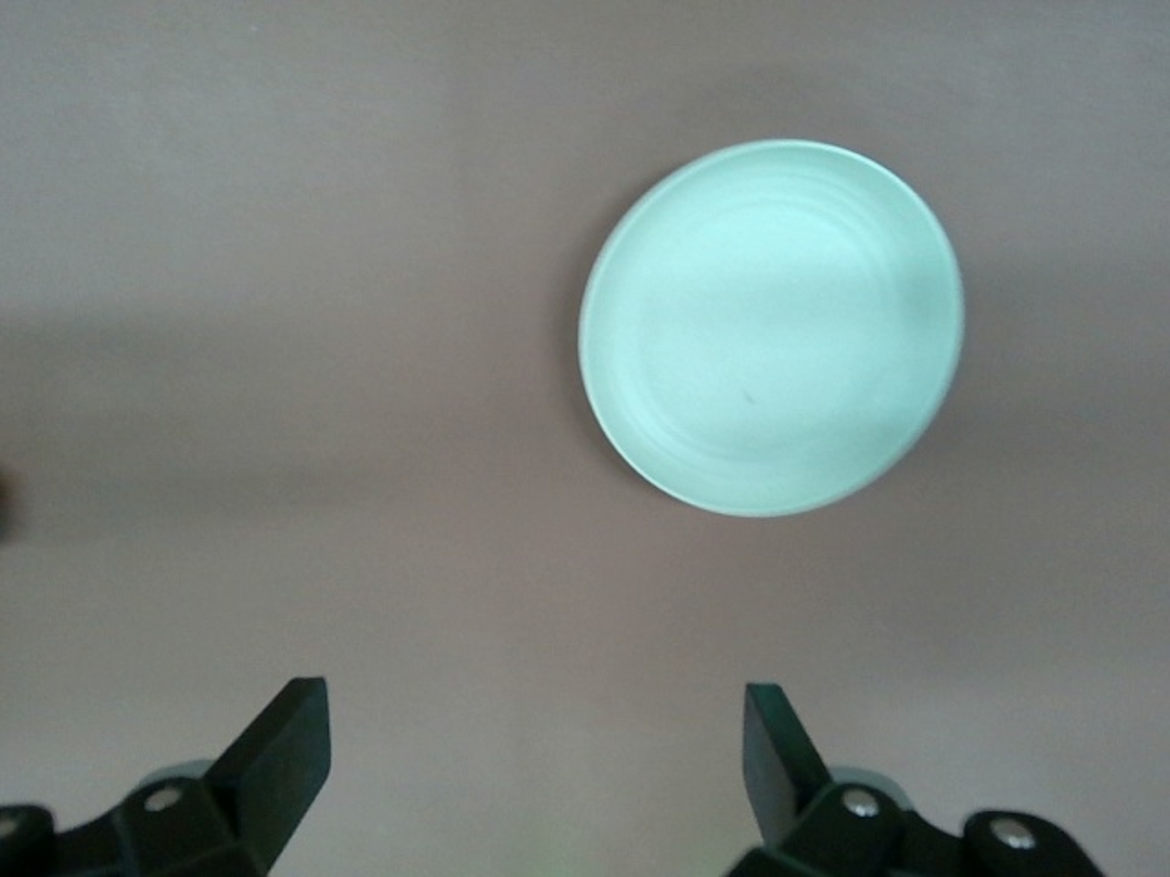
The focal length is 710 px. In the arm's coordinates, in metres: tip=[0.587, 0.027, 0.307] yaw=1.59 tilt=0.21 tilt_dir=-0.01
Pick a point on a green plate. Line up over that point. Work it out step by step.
Green plate: pixel (772, 327)
Going straight down, the gripper lands at: (570, 380)
Offset right in the image: about 0.126 m
Offset up in the image: about 0.033 m
Image right, in the arm's axes = (cos(yaw), sin(yaw)) = (cos(1.59), sin(1.59)) = (-0.019, 1.000)
Image up, in the arm's axes = (-sin(yaw), cos(yaw)) = (-1.000, -0.019)
Move = offset right * image right + offset up * image up = 0.126 * (-0.019, 1.000) + 0.033 * (-1.000, -0.019) = (-0.035, 0.125) m
Target = tip + move = (0.587, 0.027) + (-0.035, 0.125) = (0.552, 0.152) m
Length of the move = sqrt((-0.035)^2 + 0.125^2) = 0.130 m
Lined up to begin with (within 0.02 m)? 0.130 >= 0.02, so no
